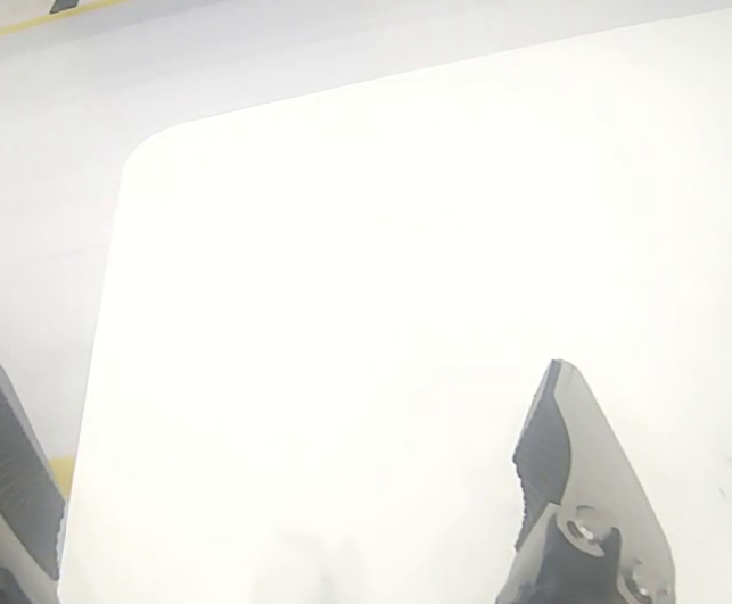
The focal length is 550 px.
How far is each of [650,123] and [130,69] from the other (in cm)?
217.6

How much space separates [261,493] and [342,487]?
0.038 meters

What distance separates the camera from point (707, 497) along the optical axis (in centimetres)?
23.4

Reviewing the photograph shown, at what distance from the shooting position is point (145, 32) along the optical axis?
2262 mm

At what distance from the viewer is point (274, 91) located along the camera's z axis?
1.852m

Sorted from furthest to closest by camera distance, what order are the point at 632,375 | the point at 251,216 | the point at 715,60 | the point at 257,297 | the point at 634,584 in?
the point at 715,60, the point at 251,216, the point at 257,297, the point at 632,375, the point at 634,584

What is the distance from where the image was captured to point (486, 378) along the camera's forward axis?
27.8cm

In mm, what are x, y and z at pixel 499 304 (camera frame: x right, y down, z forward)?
(71, 2, 307)

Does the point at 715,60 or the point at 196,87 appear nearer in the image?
the point at 715,60

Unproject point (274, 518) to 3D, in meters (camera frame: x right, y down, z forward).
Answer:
(-0.040, 0.097, 0.236)

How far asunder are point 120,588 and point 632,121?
0.420 metres

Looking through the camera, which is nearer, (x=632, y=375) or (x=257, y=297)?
(x=632, y=375)

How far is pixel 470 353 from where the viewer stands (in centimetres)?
28.8

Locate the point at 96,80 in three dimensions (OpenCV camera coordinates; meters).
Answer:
(-1.061, -0.886, 2.064)

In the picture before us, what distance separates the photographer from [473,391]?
0.273 meters

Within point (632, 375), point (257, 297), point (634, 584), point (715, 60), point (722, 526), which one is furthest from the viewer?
point (715, 60)

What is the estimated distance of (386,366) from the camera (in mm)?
286

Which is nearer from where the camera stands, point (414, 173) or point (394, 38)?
point (414, 173)

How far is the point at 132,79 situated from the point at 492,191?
2.092 meters

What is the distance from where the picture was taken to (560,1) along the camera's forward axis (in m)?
1.982

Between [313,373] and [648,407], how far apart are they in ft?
0.515

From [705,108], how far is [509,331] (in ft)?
0.777

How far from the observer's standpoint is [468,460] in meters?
0.250
